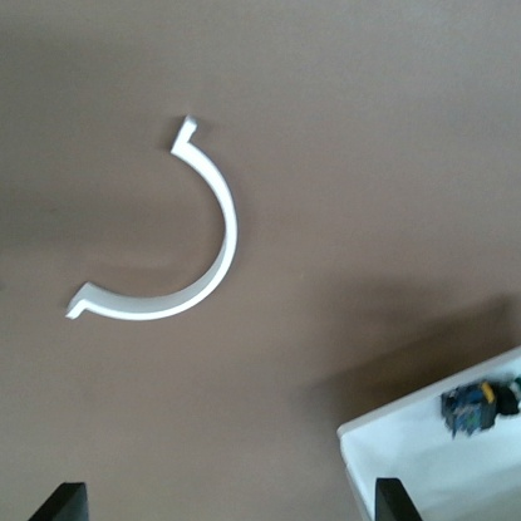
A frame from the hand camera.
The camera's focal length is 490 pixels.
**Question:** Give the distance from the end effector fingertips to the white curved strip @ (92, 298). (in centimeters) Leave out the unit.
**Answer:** 29.3

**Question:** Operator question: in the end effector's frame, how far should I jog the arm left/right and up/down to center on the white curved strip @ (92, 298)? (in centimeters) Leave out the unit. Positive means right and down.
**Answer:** -13.7, -4.7

